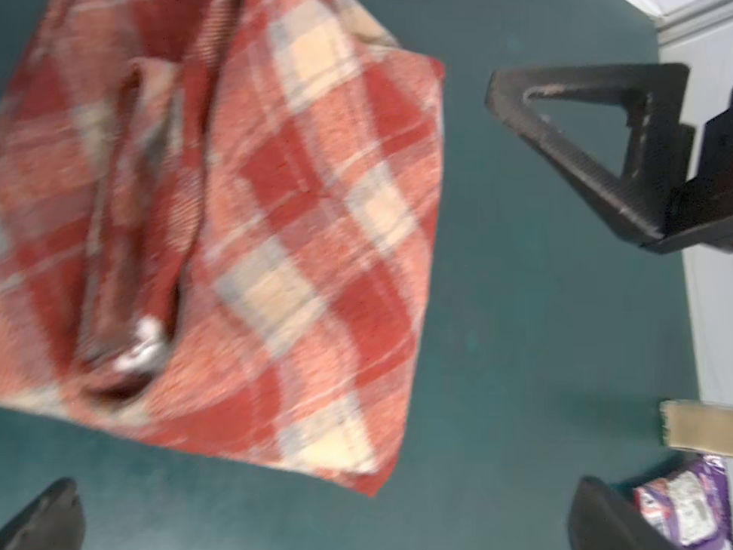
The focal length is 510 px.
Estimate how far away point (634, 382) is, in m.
0.458
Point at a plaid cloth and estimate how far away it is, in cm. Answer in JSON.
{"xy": [173, 286], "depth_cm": 20.3}
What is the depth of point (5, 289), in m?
0.198
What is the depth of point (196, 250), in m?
0.207
